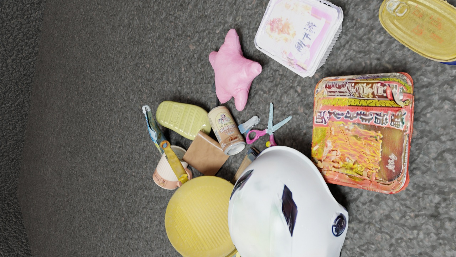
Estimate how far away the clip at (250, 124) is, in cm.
77.8
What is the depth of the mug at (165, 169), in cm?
96.4
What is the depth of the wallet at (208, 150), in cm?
85.9
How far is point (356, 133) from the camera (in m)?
0.508
